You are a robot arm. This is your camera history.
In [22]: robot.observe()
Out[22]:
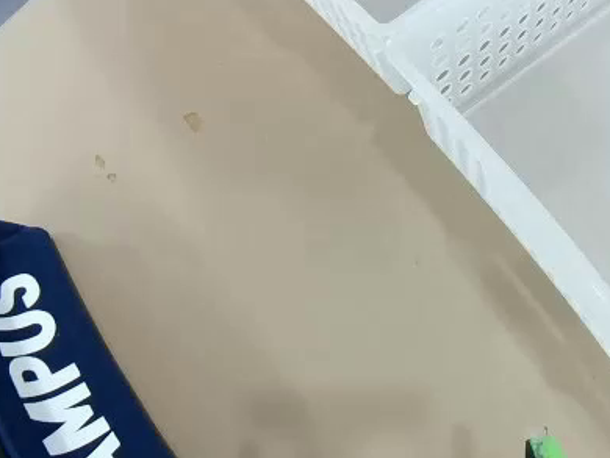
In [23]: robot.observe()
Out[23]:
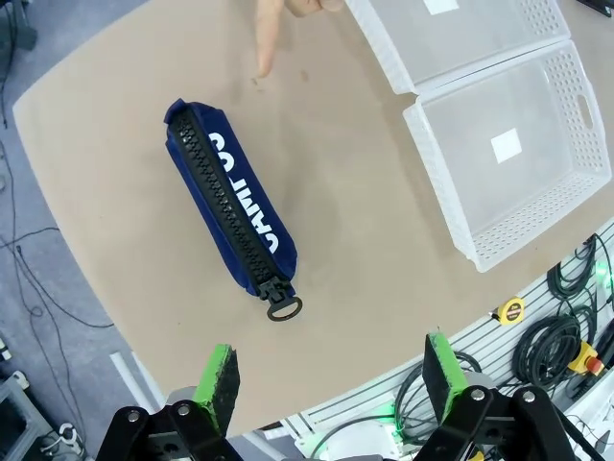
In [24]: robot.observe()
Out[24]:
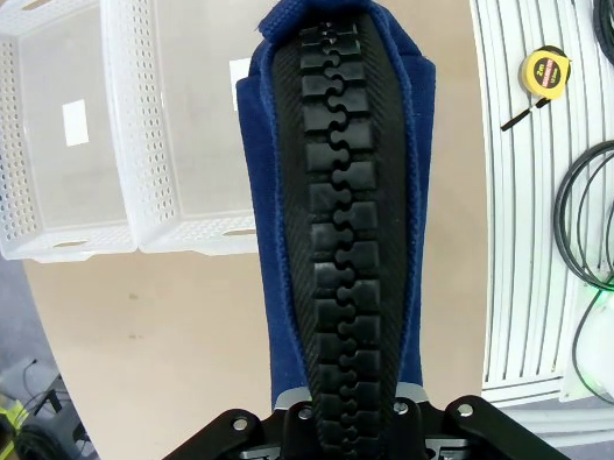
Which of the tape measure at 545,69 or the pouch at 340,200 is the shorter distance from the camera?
the pouch
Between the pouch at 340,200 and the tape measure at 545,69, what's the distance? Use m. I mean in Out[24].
about 0.505 meters
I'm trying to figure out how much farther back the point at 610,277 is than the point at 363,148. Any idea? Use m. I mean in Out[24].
about 0.441 meters
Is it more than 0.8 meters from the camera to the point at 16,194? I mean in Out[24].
no
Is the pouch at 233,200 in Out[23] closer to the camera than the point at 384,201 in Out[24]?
no
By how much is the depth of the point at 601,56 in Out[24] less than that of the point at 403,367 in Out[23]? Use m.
0.192 meters
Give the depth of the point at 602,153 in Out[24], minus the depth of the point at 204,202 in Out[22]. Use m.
0.201 meters
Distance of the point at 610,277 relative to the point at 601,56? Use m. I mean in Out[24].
about 0.326 meters
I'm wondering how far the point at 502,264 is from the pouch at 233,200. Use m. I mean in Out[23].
about 0.390 meters
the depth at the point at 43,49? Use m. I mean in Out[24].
about 0.412 meters
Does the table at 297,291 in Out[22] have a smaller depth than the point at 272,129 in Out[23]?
yes
